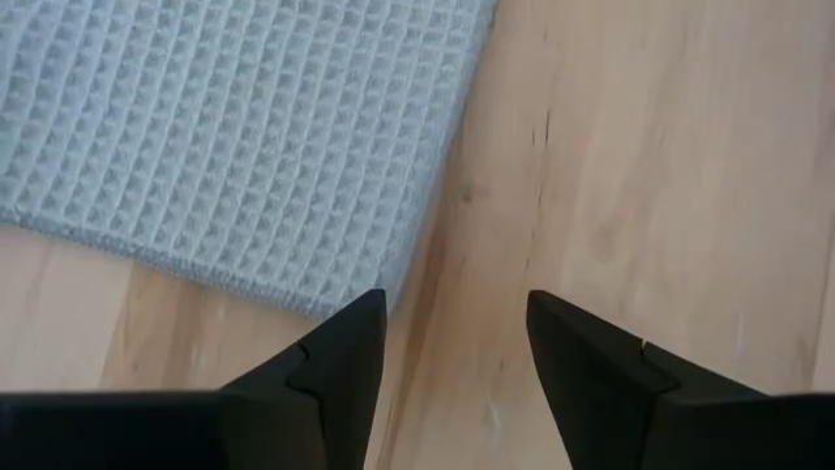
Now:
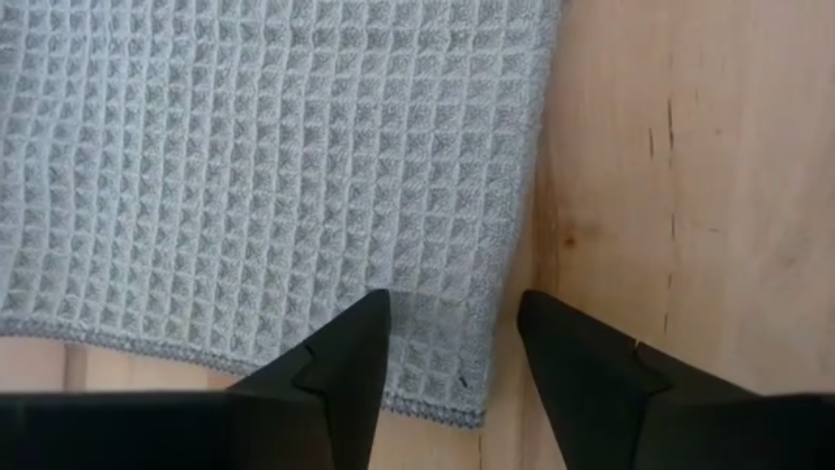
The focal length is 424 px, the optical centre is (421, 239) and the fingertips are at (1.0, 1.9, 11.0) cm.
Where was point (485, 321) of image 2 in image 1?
[405, 244]
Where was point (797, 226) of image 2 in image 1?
[617, 210]
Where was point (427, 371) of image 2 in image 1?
[347, 282]
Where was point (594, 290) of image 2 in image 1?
[479, 236]
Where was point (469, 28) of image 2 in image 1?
[421, 27]
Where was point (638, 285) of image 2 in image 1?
[511, 236]
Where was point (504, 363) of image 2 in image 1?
[409, 281]
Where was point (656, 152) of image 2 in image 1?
[536, 142]
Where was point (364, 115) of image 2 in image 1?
[332, 74]
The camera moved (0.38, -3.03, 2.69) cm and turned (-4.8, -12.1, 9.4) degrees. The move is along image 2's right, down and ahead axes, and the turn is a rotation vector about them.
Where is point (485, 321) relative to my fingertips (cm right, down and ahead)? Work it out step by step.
Same point in image 1: (405, 244)
Lens distortion: small
Corrected for the turn = (405, 244) rotated by (4.8, 12.1, -9.4) degrees = (493, 203)
Disparity in y = 203 - 321 = -118 px
Pixels from centre = 203 - 239 = -36 px
Depth = (focal length · move down - pixels from centre · move ahead) / disparity = (424 · (-3.03) - (-36) · 2.69) / (-118) = (-1284.72 - (-96.84)) / (-118) = -1187.88 / (-118) = 10.1 cm
Right of the camera = (x - centre x) · depth / focal length = (485 - 421) · 10.1 / 424 = 1.5 cm
Down from the camera = (y - centre y) · depth / focal length = (321 - 239) · 10.1 / 424 = 2.0 cm
Offset = (right, down, depth) - fingertips = (1.5, 2.0, 10.1) - (1.0, 1.9, 11.0) = (0.5, 0.1, -0.9) cm
Between the fingers? yes
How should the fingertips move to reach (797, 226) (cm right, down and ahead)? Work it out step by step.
Same point in image 1: (617, 210)
Lens distortion: small
Corrected for the turn = (617, 210) rotated by (4.8, 12.1, -9.4) degrees = (731, 123)
Disparity in y = 123 - 226 = -103 px
Pixels from centre = 123 - 239 = -116 px
Depth = (focal length · move down - pixels from centre · move ahead) / disparity = (424 · (-3.03) - (-116) · 2.69) / (-103) = (-1284.72 - (-312.04)) / (-103) = -972.68 / (-103) = 9.4 cm
Right of the camera ≈ 8.5 cm
Down from the camera ≈ -0.3 cm
Offset = (right, down, depth) - fingertips = (8.5, -0.3, 9.4) - (1.0, 1.9, 11.0) = (7.5, -2.2, -1.6) cm
Between the fingers? no
